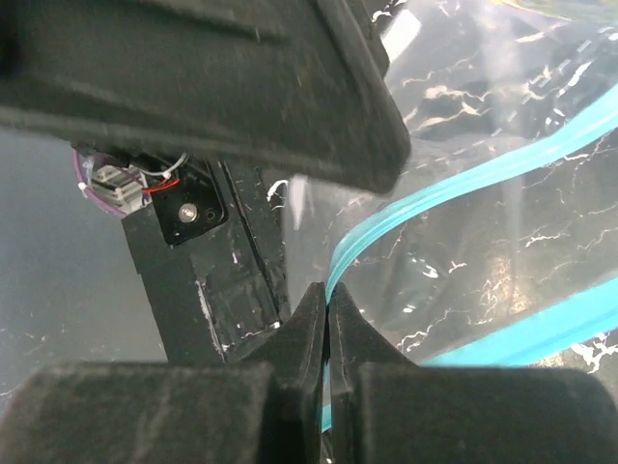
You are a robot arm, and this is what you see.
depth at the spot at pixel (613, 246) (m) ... 0.31
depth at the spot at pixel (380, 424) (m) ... 0.03
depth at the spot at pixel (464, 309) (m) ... 0.34
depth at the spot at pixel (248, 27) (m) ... 0.07
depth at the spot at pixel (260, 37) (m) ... 0.07
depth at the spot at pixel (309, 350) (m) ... 0.09
